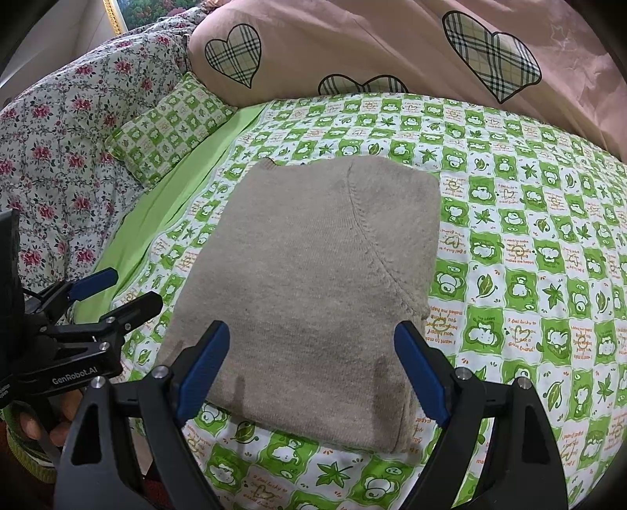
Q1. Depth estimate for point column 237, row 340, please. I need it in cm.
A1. 17.2

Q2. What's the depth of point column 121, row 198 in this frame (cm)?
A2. 47.4

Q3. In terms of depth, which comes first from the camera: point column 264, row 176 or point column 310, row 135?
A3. point column 264, row 176

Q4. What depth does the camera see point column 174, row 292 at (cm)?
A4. 26.6

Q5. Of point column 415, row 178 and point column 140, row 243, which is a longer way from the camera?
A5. point column 140, row 243

